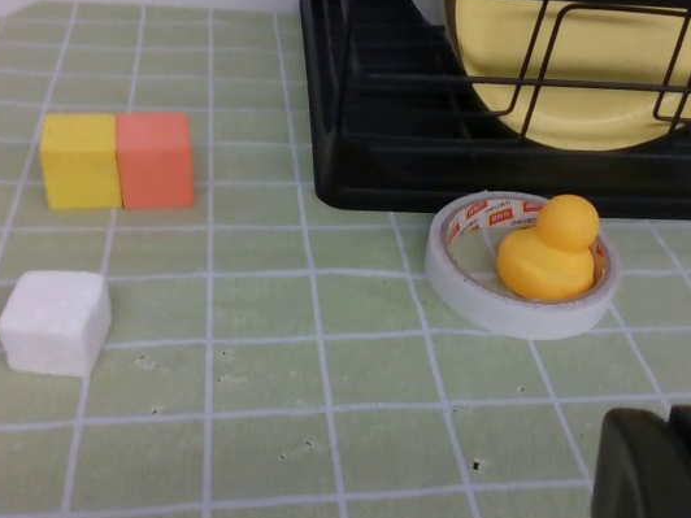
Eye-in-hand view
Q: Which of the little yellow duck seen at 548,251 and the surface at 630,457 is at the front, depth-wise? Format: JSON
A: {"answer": "surface at 630,457"}
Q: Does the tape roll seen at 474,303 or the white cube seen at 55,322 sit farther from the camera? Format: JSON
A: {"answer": "tape roll"}
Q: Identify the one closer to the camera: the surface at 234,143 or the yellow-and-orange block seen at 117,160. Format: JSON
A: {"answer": "yellow-and-orange block seen at 117,160"}
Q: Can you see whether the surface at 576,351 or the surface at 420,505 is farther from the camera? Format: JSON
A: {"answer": "surface at 576,351"}
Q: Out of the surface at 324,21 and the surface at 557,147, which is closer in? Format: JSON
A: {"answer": "surface at 557,147"}
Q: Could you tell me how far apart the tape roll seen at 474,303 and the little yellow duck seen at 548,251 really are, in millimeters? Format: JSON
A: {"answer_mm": 47}
